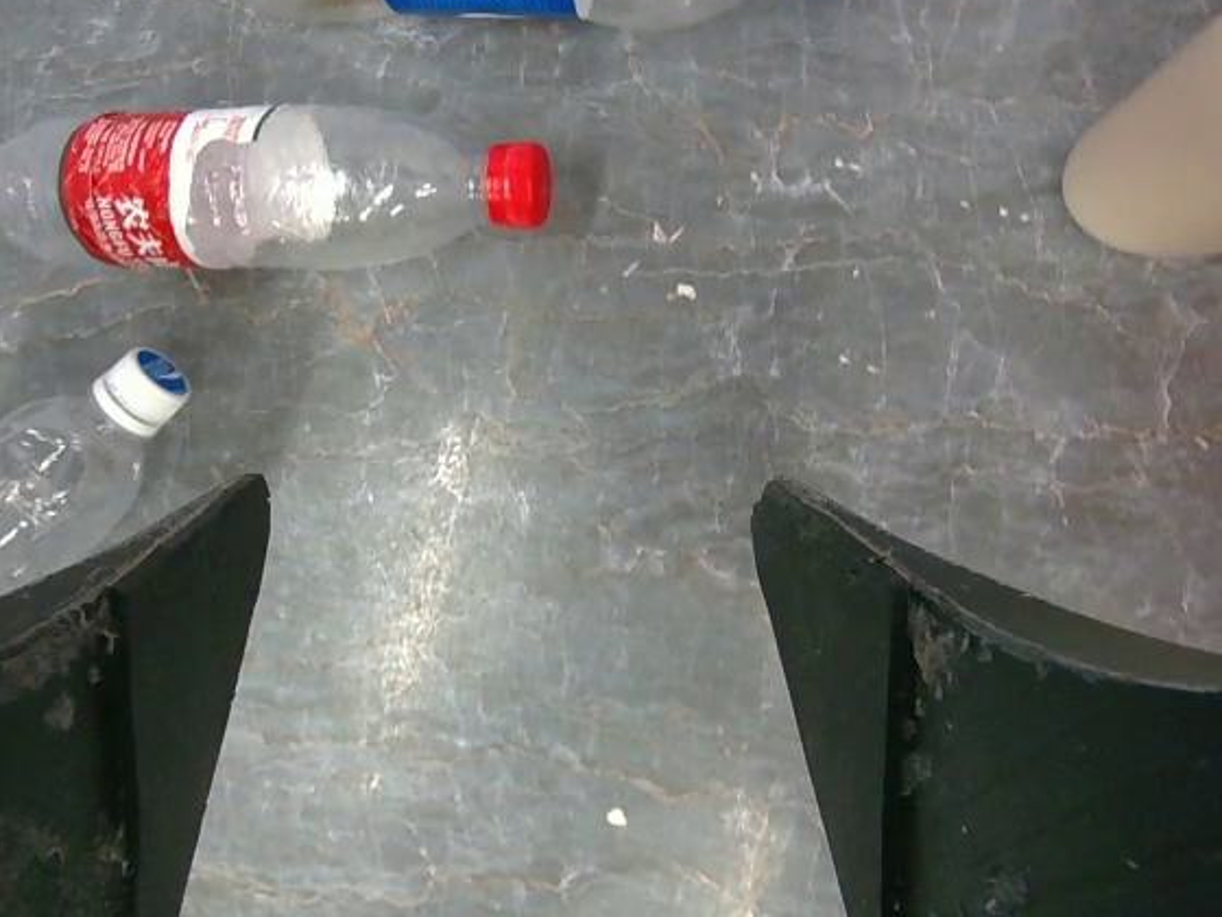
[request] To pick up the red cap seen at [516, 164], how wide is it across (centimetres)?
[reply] 2.4 centimetres, roughly.
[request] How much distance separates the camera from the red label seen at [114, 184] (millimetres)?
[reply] The depth is 323 millimetres.
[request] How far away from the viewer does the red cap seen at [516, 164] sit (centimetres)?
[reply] Looks like 30.4 centimetres.
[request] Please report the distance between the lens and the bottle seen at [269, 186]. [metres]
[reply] 0.312 metres, roughly.
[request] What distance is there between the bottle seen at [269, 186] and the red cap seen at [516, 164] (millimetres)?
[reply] Best guess: 91 millimetres.
